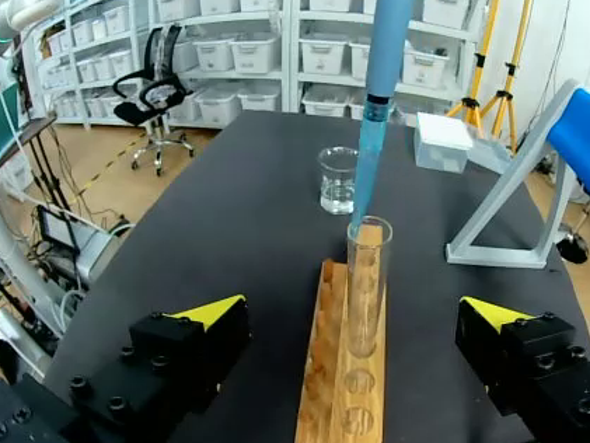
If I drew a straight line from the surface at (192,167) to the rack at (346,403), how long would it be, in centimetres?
~50.5 centimeters

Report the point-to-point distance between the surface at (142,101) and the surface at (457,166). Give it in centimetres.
171.8 centimeters

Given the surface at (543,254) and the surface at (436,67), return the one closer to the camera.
The surface at (543,254) sits closer.

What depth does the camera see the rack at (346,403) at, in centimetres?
Roughly 17.6 centimeters from the viewpoint.

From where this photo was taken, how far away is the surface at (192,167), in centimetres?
I'd estimate 55.9 centimeters.

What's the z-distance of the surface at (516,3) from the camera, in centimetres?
The surface at (516,3) sits about 122.3 centimeters away.

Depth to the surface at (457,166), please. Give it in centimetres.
50.3 centimeters.

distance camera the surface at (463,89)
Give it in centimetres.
The camera is 161.2 centimeters from the surface at (463,89).

